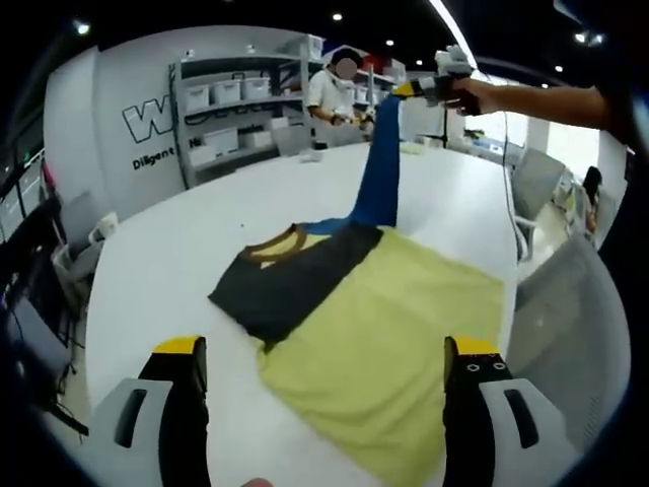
Distance from camera to point <427, 254>: does it exceed 20 cm? (yes/no) yes
Is point <472, 325> more in the foreground than point <265, 184>? (yes/no) yes
Which is nearer to the camera, would you say: point <267, 319> or point <257, 98>? point <267, 319>
